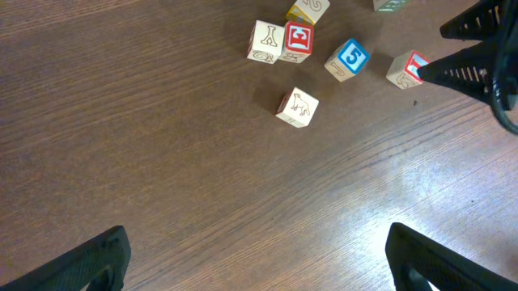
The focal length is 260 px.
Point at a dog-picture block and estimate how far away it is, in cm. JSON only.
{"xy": [299, 107], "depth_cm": 26.9}
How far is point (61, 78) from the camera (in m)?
0.248
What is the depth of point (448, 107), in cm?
34.9
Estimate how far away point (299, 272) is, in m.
0.297
